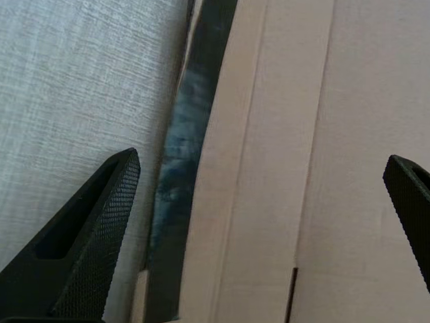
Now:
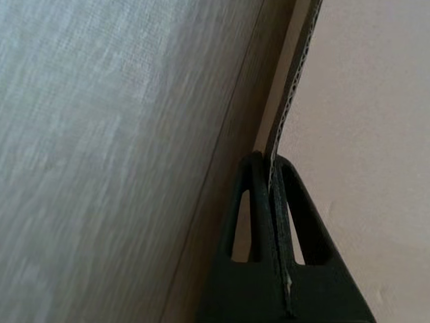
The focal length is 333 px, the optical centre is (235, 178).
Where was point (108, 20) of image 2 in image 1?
[136, 41]
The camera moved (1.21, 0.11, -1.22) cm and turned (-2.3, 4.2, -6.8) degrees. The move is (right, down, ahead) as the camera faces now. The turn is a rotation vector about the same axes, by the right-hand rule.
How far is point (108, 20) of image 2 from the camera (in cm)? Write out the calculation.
Same point in image 1: (136, 41)
Lens distortion: small
Without the rotation = (136, 41) rotated by (2.3, -4.2, 6.8) degrees = (125, 9)
Shift in x = 125 − 108 = 17 px
Pixels from centre = 125 − 235 = -110 px
Depth = (focal length × move right − pixels from centre × move ahead) ÷ shift = (333 × 1.21 − (-110) × (-1.22)) ÷ 17 = (402.93 − 134.2) ÷ 17 = 268.73 ÷ 17 = 15.8 cm
